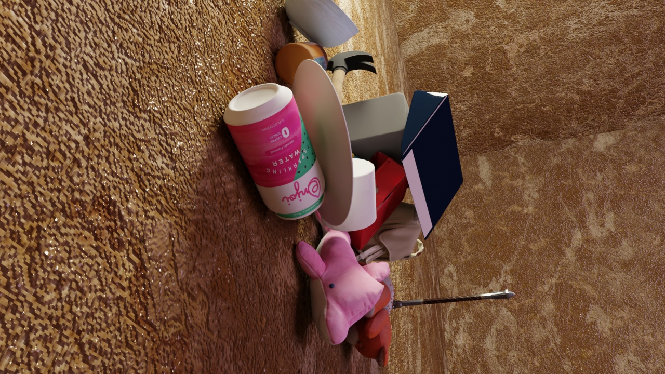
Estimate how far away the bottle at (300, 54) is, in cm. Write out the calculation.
Endpoints: (275, 70), (324, 49)
Actual size ≈ 9.3 cm
Apparent size = √((324 - 275)² + (70 - 49)²) = 53 px
Focal length ≈ 480 px
Depth = focal length × actual size / apparent size = 480 × 9.3 / 53 = 84.2 cm
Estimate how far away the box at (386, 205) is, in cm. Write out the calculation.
Endpoints: (386, 154), (358, 250)
Actual size ≈ 19.2 cm
Apparent size = √((386 - 358)² + (250 - 154)²) = 100 px
Depth = focal length × actual size / apparent size = 480 × 19.2 / 100 = 92.2 cm
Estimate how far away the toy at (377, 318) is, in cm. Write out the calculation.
Endpoints: (379, 261), (367, 357)
Actual size ≈ 18.2 cm
Apparent size = √((379 - 367)² + (357 - 261)²) = 97 px
Depth = focal length × actual size / apparent size = 480 × 18.2 / 97 = 90.1 cm
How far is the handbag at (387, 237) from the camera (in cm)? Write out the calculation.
Endpoints: (414, 207), (361, 264)
Actual size ≈ 17.4 cm
Apparent size = √((414 - 361)² + (264 - 207)²) = 78 px
Depth = focal length × actual size / apparent size = 480 × 17.4 / 78 = 107.1 cm
